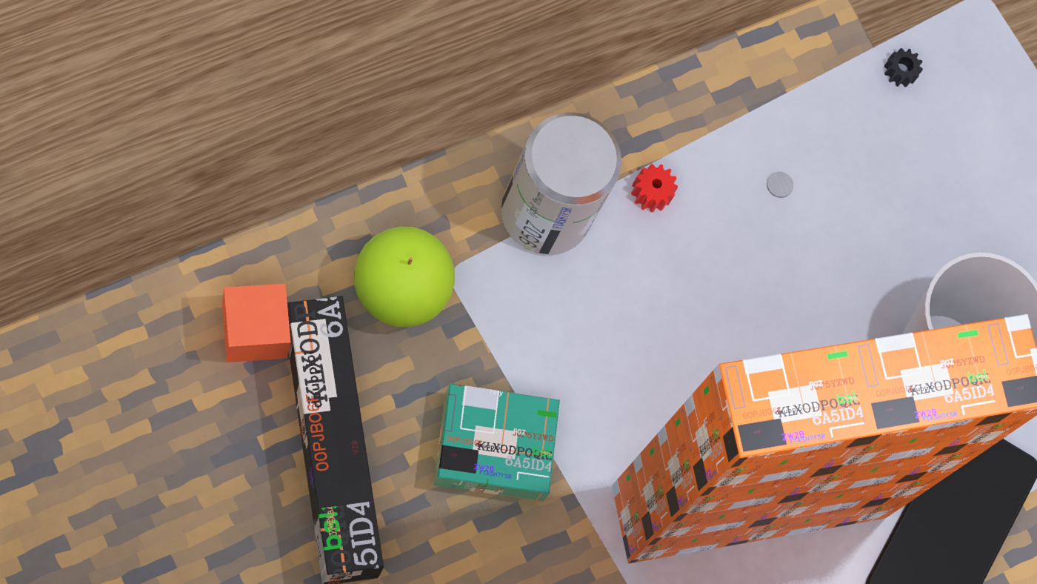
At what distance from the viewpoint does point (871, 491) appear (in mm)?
1620

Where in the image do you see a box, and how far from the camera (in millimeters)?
(496, 442), 1700 millimeters

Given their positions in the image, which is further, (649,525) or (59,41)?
(59,41)

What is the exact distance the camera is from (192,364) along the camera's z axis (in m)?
1.713

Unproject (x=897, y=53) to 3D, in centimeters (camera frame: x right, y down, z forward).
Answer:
(28.2, -17.7, 184.5)

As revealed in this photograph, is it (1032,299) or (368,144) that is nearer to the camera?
(1032,299)

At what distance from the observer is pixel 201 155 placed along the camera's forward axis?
2554mm

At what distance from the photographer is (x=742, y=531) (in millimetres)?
1675

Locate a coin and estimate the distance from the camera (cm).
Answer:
(780, 184), 181.3 cm

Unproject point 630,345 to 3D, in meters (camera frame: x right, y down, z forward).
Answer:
(0.080, 0.038, 1.763)

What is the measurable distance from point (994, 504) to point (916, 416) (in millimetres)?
364

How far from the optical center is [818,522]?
1707 millimetres

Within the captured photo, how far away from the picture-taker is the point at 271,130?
8.442 feet

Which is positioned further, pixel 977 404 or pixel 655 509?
pixel 655 509

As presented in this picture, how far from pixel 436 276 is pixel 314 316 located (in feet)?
0.288

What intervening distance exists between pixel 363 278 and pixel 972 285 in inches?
16.93

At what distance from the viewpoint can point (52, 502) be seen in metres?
1.672

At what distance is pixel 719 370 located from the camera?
1.415 meters

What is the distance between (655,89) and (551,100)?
2.660ft
